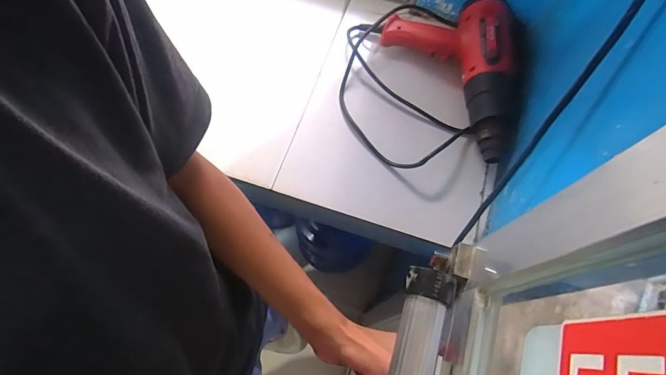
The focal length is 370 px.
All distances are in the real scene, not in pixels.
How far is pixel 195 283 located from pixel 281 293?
0.104 metres

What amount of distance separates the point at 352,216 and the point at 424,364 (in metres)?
0.260

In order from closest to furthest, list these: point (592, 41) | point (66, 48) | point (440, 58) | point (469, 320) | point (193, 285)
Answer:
1. point (66, 48)
2. point (193, 285)
3. point (469, 320)
4. point (592, 41)
5. point (440, 58)

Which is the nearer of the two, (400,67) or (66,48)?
(66,48)

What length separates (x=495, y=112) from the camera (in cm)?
52.6

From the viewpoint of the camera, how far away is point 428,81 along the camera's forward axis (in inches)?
23.62

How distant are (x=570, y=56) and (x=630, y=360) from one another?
47.1cm

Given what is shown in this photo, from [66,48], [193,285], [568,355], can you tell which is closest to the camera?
[66,48]

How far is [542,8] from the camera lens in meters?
0.619

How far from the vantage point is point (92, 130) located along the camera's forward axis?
0.201m

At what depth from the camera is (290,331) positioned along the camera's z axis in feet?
3.861

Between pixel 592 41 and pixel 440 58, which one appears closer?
pixel 592 41

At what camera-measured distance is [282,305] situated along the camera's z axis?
37.2cm

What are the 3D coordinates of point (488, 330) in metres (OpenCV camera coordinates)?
(0.133, 0.123, 0.319)

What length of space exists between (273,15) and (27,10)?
595 mm

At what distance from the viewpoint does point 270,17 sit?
2.300ft

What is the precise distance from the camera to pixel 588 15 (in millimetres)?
524

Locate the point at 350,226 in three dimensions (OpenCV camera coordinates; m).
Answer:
(0.026, 0.060, 0.570)

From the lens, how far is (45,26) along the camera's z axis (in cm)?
16.5

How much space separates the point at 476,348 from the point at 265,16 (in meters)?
0.651

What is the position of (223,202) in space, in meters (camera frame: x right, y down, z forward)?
(-0.113, 0.016, 0.375)

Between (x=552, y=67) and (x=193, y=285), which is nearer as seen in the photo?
(x=193, y=285)

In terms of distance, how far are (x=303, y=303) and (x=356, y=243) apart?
622mm
